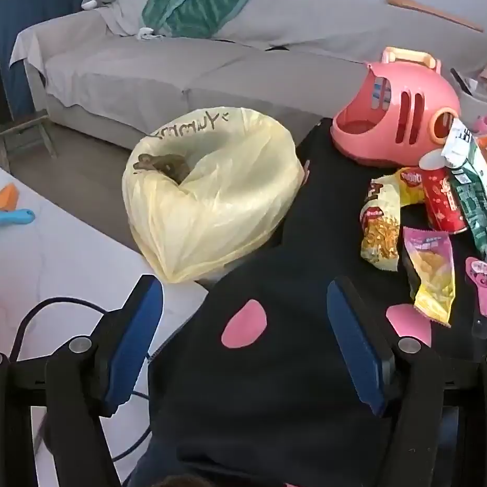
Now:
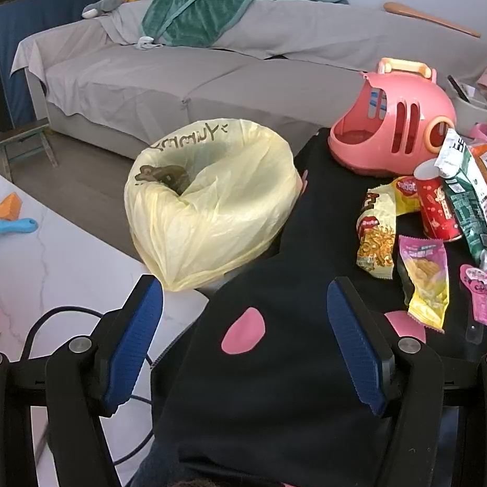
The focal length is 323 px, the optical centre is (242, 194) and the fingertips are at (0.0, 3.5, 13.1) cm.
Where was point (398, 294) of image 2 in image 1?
[404, 286]
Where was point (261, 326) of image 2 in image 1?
[263, 319]
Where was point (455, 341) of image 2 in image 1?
[461, 335]
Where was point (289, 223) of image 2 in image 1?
[290, 213]
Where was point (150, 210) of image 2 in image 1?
[149, 199]
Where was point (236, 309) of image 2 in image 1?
[236, 302]
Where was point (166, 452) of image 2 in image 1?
[164, 450]
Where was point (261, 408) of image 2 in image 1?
[262, 404]
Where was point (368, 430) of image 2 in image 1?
[373, 426]
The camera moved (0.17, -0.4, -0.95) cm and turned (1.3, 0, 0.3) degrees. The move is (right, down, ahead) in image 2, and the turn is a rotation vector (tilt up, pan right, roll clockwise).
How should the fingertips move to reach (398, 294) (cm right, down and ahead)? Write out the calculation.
Same point in image 1: (404, 286)
Lens distortion: too large to triangulate
Depth by eye ≈ 28.7 cm
Right of the camera ≈ 15.8 cm
Down from the camera ≈ 10.1 cm
Offset = (right, down, depth) - fingertips = (15.8, 10.1, 28.7) - (0.0, 3.5, 13.1) = (15.8, 6.6, 15.6) cm
Between the fingers? no
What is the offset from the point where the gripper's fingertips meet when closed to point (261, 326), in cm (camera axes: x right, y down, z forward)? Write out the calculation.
Same point in image 1: (263, 319)
Lens distortion: small
Corrected for the turn = (263, 319) rotated by (-1.3, 0, -0.3) degrees = (264, 327)
Disparity in x = 264 - 261 = 3 px, too small to triangulate
Depth by eye ≈ 26.8 cm
Right of the camera ≈ 1.7 cm
Down from the camera ≈ 11.6 cm
Offset = (right, down, depth) - fingertips = (1.7, 11.6, 26.8) - (0.0, 3.5, 13.1) = (1.7, 8.1, 13.7) cm
Between the fingers? no
